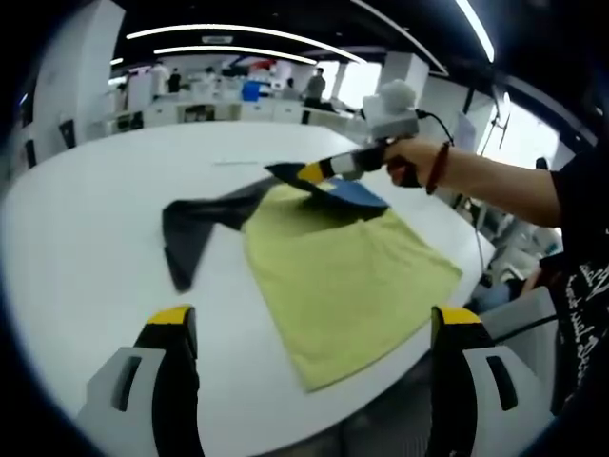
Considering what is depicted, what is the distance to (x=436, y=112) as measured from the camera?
3623 millimetres

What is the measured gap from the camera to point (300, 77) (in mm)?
5022

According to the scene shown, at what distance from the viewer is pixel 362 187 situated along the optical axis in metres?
0.55

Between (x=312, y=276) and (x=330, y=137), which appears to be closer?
(x=312, y=276)

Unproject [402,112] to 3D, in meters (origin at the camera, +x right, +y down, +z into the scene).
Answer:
(0.111, -0.135, 0.201)

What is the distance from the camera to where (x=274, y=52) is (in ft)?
14.38

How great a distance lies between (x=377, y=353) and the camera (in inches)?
7.66

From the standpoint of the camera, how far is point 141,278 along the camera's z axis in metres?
0.19

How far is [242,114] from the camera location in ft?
6.62

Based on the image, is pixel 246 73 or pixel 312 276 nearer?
pixel 312 276

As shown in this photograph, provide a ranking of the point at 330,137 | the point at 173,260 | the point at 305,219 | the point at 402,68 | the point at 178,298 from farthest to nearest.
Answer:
the point at 402,68 > the point at 330,137 > the point at 305,219 > the point at 173,260 > the point at 178,298

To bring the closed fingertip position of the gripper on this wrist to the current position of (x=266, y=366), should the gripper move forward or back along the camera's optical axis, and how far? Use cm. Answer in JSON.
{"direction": "forward", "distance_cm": 4.1}

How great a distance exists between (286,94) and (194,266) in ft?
15.33

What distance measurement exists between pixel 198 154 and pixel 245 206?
334 millimetres

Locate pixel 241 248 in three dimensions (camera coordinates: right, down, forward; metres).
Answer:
(-0.105, 0.037, 0.286)

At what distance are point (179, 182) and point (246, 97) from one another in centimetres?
227.2

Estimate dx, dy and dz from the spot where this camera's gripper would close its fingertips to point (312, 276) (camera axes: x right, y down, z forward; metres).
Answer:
(0.003, 0.022, 0.149)

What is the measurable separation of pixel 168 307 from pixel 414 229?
1.630 ft

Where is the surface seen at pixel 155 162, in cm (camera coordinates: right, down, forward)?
(-45.6, -18.0, 44.1)

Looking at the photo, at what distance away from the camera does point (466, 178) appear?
18.9 centimetres

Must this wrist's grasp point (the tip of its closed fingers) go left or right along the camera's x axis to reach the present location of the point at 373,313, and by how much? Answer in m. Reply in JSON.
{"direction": "right", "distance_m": 0.084}

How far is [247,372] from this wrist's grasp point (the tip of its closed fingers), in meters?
0.12

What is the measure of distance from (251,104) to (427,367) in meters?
2.56

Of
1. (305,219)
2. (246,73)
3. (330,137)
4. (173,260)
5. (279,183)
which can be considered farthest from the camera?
(246,73)

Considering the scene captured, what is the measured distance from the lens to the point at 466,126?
693 millimetres

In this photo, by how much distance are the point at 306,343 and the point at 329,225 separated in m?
0.22

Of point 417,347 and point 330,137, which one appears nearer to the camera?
point 417,347
